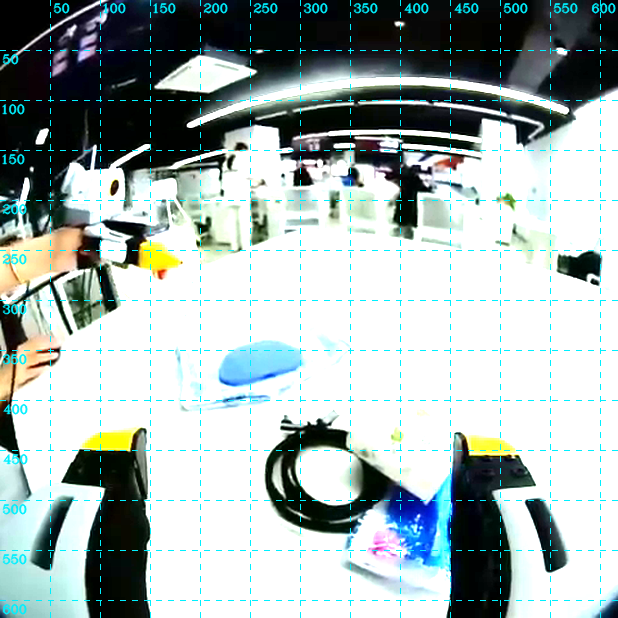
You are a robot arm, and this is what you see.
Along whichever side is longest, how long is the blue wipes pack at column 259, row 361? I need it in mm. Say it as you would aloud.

Two hundred three millimetres

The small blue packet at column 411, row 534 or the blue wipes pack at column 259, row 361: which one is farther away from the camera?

The blue wipes pack

